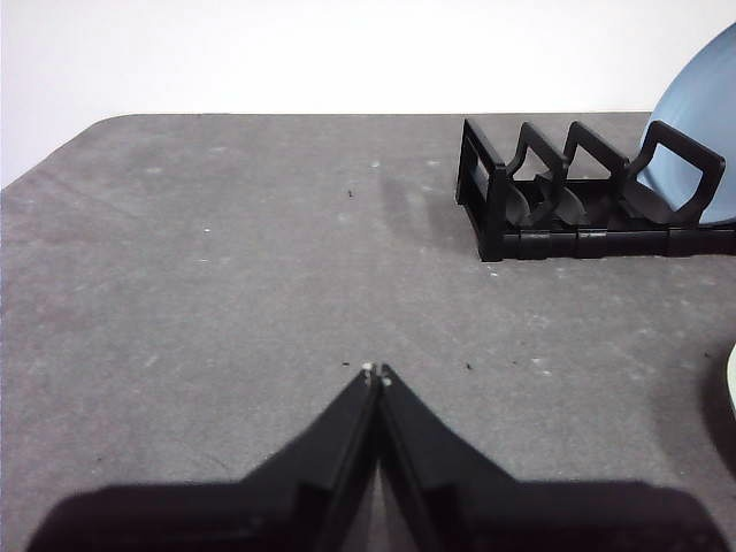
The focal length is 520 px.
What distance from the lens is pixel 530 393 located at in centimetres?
29.1

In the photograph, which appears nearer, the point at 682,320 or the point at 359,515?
the point at 359,515

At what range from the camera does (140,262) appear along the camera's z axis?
400 mm

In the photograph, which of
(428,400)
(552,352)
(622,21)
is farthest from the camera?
(622,21)

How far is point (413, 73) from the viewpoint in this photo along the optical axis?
0.73m

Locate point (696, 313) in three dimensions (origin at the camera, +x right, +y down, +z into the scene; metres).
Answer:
(0.216, 0.025, 0.355)

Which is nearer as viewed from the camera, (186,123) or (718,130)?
(718,130)

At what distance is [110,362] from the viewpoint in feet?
1.01

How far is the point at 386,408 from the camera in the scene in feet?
0.34

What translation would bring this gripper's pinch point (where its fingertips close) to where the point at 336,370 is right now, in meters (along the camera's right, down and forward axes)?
(-0.023, 0.028, 0.171)

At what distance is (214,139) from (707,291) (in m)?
0.54

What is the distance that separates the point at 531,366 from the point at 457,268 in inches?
4.43

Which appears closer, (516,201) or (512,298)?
(512,298)

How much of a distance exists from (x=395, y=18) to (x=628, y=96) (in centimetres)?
35.2

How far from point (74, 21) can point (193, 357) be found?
1.942ft

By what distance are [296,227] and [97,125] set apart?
16.13 inches

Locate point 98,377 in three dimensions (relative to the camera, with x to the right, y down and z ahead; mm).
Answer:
(-157, 57, 297)

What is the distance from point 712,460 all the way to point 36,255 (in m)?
0.47

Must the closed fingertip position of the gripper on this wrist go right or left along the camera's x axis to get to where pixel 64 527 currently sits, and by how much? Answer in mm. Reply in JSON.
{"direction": "left", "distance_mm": 31}

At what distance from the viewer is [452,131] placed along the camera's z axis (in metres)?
0.68

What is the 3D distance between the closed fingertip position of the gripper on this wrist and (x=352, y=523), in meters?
0.04

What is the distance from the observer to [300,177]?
548 mm

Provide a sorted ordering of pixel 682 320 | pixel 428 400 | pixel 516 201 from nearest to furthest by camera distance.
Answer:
pixel 428 400, pixel 682 320, pixel 516 201

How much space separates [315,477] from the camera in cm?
7.9

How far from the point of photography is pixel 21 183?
52.5cm

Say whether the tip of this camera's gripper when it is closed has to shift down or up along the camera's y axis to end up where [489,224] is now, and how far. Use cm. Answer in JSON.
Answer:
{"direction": "up", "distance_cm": 6.7}

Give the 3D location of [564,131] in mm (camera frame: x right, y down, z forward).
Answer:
(245, -190, 686)
